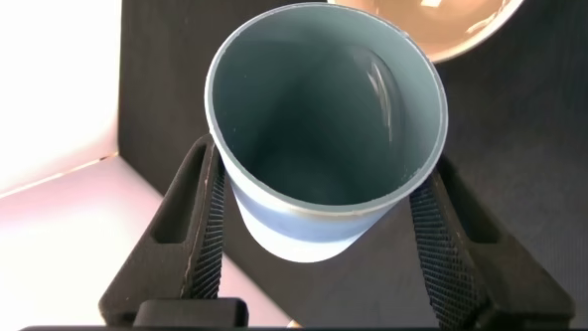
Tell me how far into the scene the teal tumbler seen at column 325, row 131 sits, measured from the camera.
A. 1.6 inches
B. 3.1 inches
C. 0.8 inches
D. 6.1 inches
D. 6.1 inches
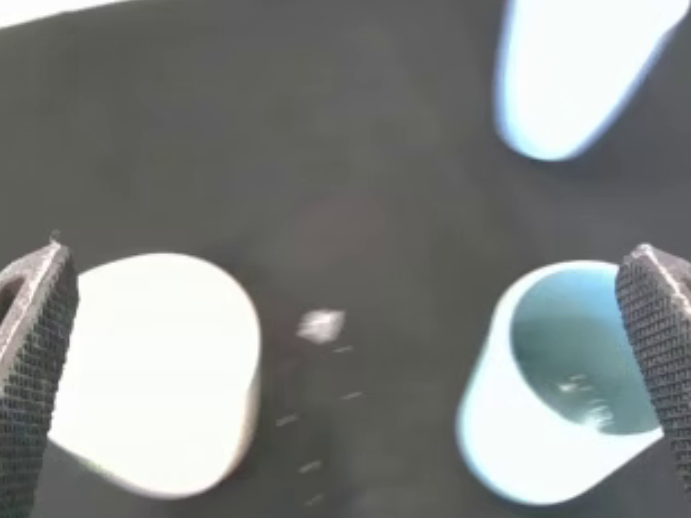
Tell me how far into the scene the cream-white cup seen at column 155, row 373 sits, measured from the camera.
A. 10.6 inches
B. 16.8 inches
A. 10.6 inches
